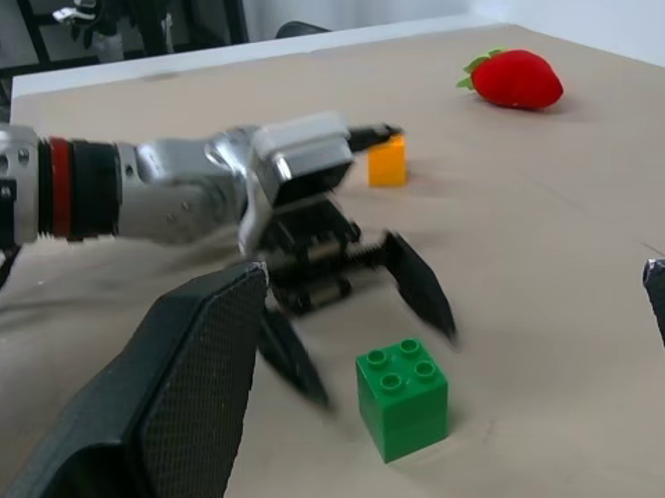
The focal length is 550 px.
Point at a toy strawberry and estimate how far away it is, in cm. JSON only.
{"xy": [511, 78], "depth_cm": 57.3}
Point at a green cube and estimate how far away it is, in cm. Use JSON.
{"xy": [403, 387], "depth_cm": 22.1}
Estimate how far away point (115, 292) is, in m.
0.33
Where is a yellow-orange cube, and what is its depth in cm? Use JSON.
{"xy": [388, 157], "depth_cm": 43.2}
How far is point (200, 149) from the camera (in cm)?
31.2
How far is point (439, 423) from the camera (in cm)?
23.5
